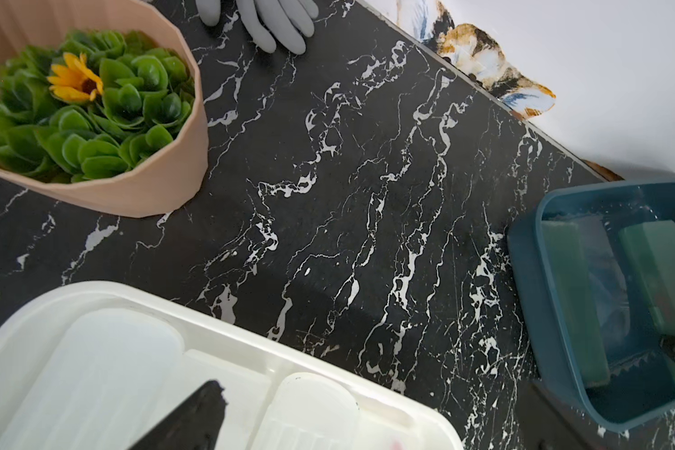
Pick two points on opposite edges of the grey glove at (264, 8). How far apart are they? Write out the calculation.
True size ≈ 13.6 cm
Opposite edges: (196, 8), (318, 8)
Apparent size = 318 - 196 = 122 px
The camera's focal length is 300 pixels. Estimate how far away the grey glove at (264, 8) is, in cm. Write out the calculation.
Distance from the camera = focal length * true size / apparent size = 300 * 13.6 / 122 = 33.4 cm
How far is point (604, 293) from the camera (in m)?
0.438
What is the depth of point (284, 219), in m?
0.327
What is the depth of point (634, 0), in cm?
34.6
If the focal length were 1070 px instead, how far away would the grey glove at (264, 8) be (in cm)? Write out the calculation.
Distance from the camera = focal length * true size / apparent size = 1070 * 13.6 / 122 = 119.3 cm
